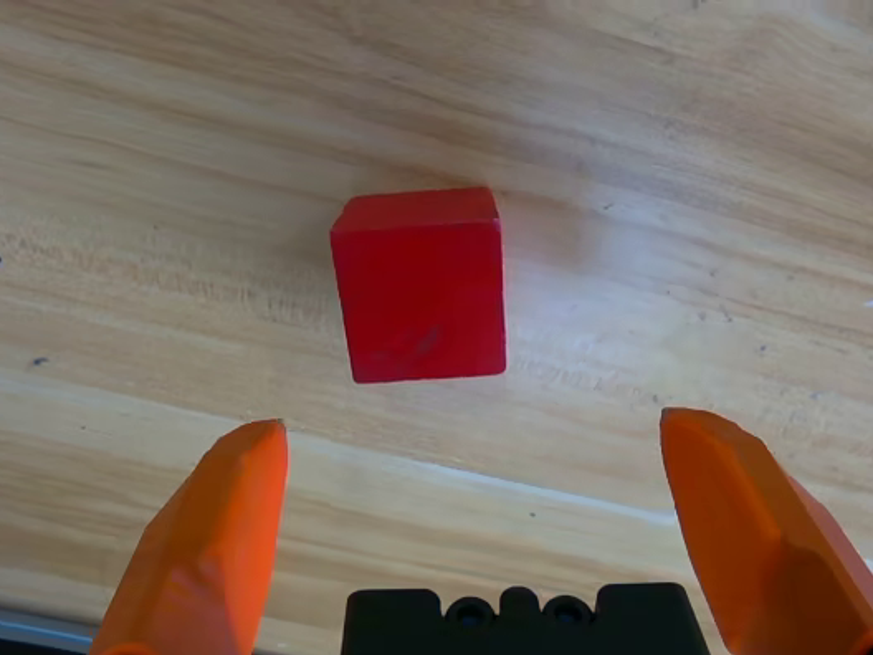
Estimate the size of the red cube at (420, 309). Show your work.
Actual span ≈ 5.1 cm
Edge pixels: (413, 193), (425, 379)
Span in the image = sqrt((425 - 413)^2 + (379 - 193)^2) = 186 px
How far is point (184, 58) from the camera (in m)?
0.168
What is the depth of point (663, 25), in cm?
16.3
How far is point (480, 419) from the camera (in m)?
0.220
